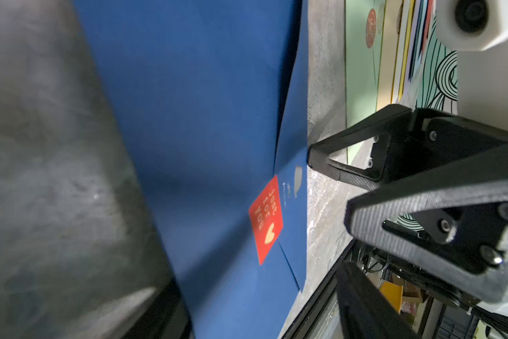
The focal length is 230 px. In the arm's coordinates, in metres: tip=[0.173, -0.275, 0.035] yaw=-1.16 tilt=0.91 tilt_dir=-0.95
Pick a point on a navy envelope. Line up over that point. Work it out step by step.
Navy envelope: pixel (191, 9)
Spot straight below the gripper: (229, 242)
Gap right in the image: about -0.015 m
Gap up in the image: about 0.091 m
Image right, in the arm's axes = (cos(yaw), sin(yaw)) = (cos(-1.16), sin(-1.16)) = (0.399, -0.917)
Image up, in the arm's axes = (-sin(yaw), cos(yaw)) = (0.917, 0.399)
Move = gap right * image right + gap up * image up = -0.015 * (0.399, -0.917) + 0.091 * (0.917, 0.399) = (0.077, 0.050) m
Goal = tip + move = (0.173, -0.275) + (0.077, 0.050) = (0.250, -0.225) m
Length of the move = sqrt(0.077^2 + 0.050^2) = 0.092 m
Lined up already (within 0.02 m)? 0.092 >= 0.02, so no
